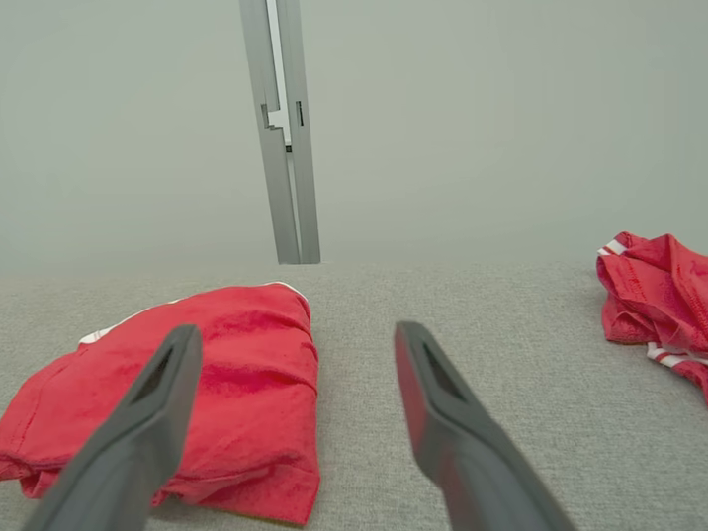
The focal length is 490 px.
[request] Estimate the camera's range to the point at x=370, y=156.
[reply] About 77.3 cm
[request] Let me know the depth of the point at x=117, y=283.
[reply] About 49.7 cm
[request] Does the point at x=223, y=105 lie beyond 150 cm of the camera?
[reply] Nope
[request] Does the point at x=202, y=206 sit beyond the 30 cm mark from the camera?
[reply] Yep
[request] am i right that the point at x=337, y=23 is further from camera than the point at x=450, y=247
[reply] Nope
